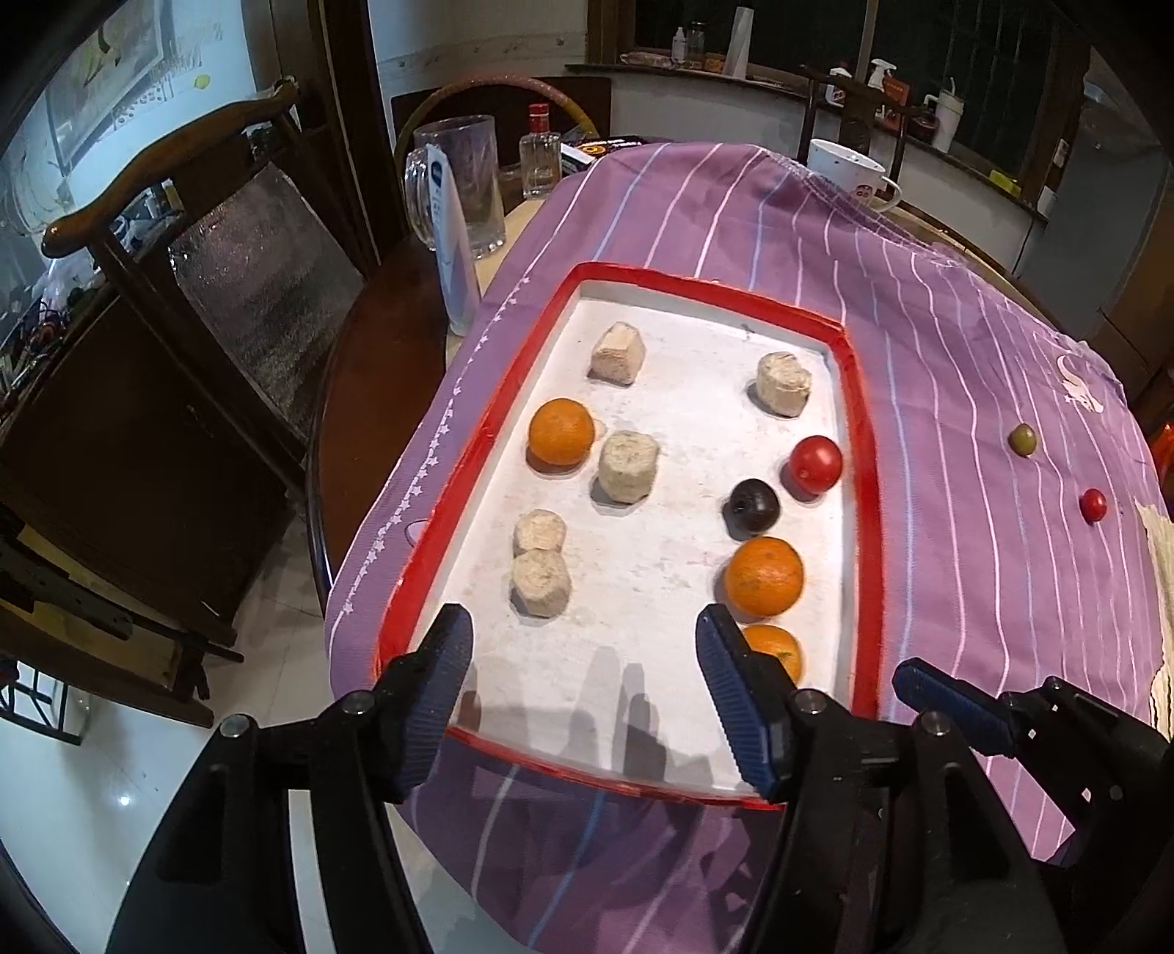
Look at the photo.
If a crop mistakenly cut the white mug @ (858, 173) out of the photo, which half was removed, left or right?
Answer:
right
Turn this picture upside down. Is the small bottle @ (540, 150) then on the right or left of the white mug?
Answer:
right
